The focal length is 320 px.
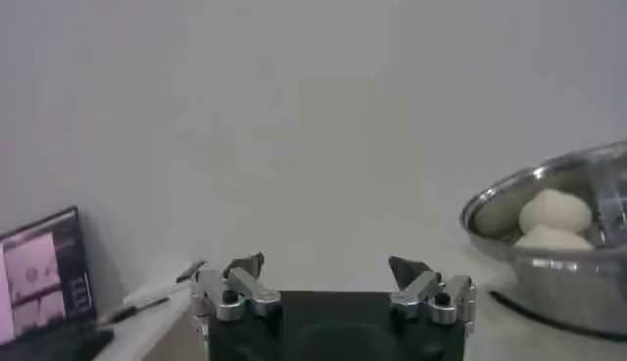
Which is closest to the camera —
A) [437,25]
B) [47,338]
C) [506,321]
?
[506,321]

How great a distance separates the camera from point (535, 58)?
1.885ft

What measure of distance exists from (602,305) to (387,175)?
42.6 cm

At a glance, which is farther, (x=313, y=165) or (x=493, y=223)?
(x=313, y=165)

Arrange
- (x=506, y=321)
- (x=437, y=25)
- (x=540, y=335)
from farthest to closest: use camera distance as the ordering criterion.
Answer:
(x=437, y=25) > (x=506, y=321) > (x=540, y=335)

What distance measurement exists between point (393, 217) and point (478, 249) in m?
0.320

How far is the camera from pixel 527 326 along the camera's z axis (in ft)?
0.980

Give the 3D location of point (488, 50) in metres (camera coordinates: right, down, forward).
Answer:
(0.321, -0.236, 0.582)

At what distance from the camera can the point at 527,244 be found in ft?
1.074

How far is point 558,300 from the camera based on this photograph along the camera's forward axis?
26.1 centimetres

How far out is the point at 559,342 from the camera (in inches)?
11.05

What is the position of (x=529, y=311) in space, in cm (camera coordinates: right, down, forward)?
(20.0, 11.9, 29.3)

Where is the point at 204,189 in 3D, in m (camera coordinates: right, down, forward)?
(-0.230, 0.019, 0.692)

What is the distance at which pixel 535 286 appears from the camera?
275mm

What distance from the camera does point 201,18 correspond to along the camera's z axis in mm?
635

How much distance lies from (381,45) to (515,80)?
25.3 centimetres

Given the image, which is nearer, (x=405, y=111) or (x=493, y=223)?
(x=493, y=223)

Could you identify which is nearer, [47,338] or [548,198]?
[548,198]

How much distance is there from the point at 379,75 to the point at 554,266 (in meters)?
0.457

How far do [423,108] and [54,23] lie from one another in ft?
2.549

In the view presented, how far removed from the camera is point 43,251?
71.0 cm

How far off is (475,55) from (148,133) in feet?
2.193

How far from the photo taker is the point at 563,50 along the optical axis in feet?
1.860
